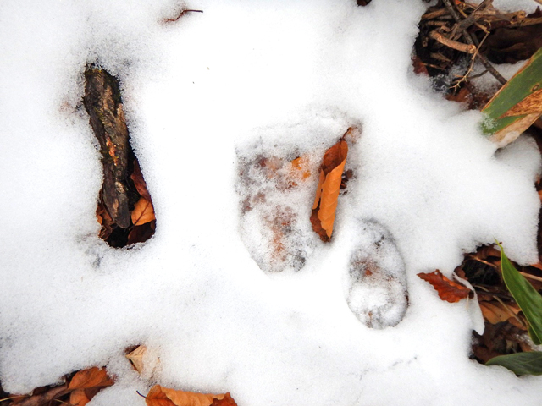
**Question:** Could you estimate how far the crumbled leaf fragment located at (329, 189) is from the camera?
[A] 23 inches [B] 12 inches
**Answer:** B

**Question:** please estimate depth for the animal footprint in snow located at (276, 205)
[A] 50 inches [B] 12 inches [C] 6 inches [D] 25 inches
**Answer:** B

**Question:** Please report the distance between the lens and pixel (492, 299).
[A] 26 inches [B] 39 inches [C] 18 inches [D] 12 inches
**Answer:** D

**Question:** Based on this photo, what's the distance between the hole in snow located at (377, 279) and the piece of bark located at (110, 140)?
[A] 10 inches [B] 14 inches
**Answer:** A

